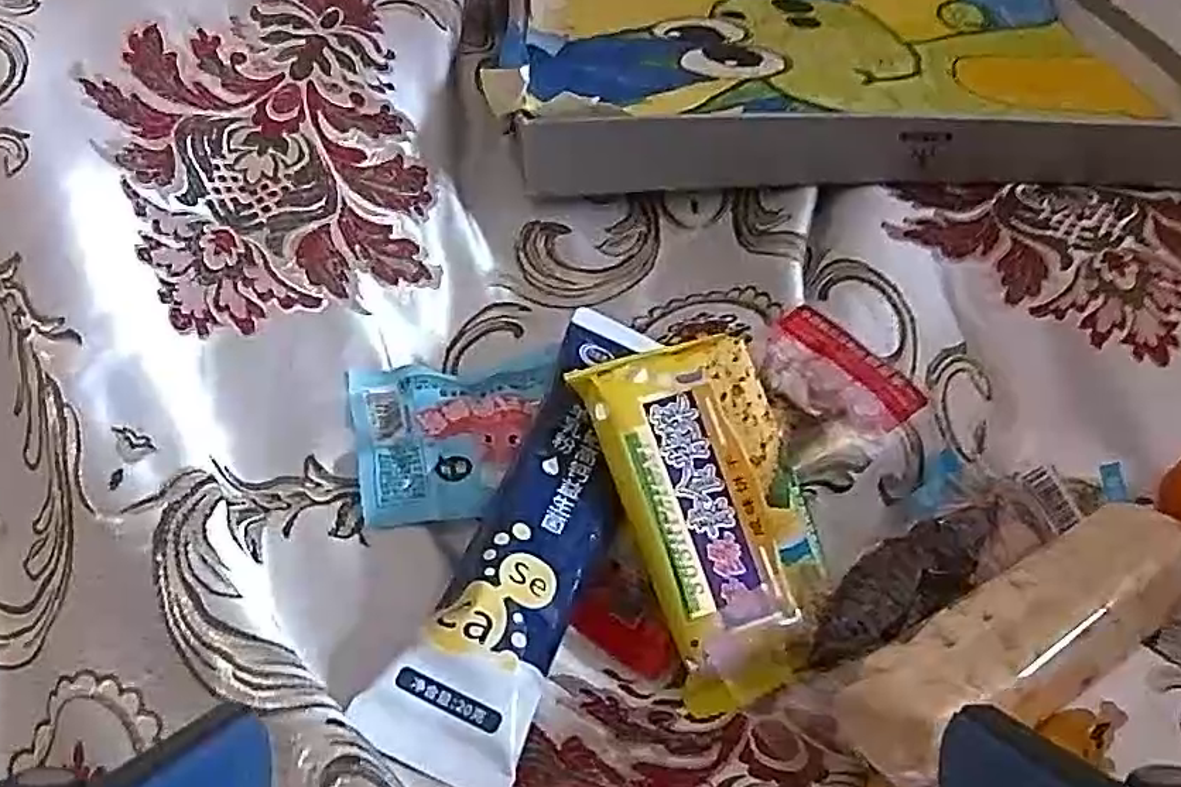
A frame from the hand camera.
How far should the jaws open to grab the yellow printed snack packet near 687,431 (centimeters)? 5 cm
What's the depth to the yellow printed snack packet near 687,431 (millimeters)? 308 mm
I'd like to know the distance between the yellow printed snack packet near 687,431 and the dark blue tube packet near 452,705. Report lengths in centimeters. 11 cm
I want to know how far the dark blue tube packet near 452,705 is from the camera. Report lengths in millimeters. 260 mm
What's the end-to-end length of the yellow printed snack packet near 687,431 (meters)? 0.11 m
